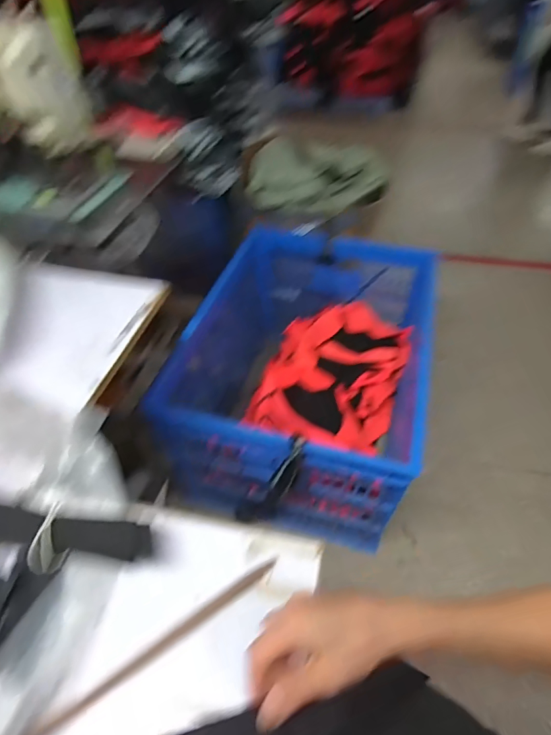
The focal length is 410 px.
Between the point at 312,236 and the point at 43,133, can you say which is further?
the point at 312,236

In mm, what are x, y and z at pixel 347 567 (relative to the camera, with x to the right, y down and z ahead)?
(204, 565, 1123)

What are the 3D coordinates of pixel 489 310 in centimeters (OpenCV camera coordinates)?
(118.7, -31.5, 221.4)

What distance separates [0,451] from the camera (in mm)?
504

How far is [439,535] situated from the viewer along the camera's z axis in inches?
45.82

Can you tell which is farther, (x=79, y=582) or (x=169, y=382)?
(x=169, y=382)

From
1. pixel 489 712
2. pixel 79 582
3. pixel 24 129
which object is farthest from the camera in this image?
pixel 489 712

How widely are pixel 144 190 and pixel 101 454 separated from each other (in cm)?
63.0

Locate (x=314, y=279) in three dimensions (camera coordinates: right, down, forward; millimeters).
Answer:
(144, -320, 1484)

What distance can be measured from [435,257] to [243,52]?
91.1cm

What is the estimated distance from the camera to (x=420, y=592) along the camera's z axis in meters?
1.03

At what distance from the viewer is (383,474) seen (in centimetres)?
81.3

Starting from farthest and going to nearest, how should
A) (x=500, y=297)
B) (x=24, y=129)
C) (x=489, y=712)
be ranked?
1. (x=500, y=297)
2. (x=489, y=712)
3. (x=24, y=129)

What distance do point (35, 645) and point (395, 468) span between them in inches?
25.27

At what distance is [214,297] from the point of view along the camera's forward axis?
4.054 ft

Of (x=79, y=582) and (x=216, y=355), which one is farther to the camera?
(x=216, y=355)

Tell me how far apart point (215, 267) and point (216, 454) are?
80.5 centimetres

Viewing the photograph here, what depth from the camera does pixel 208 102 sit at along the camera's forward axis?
1.39 metres

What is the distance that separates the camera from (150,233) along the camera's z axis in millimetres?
996

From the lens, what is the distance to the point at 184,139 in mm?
1280

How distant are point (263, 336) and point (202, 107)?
790mm

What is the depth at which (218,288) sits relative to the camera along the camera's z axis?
1244 millimetres

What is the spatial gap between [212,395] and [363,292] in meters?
0.65
